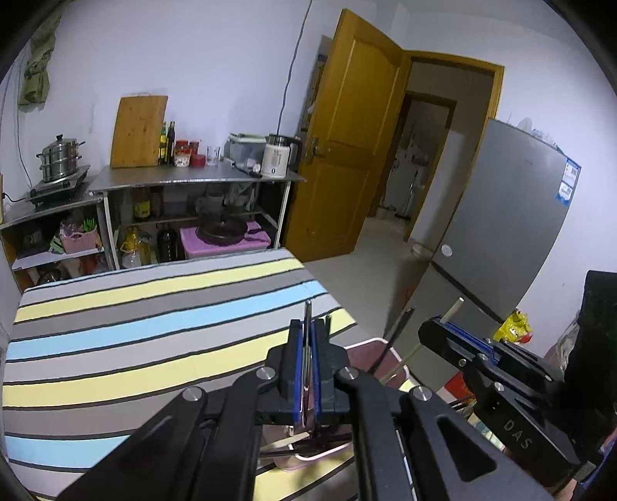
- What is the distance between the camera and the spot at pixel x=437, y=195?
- around 245.2 cm
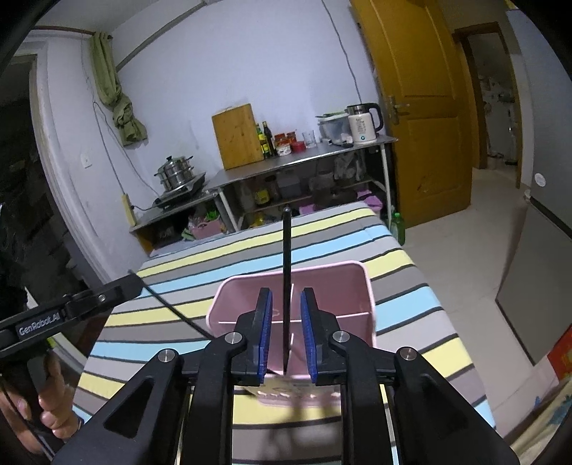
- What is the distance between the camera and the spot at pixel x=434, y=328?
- around 22.7 cm
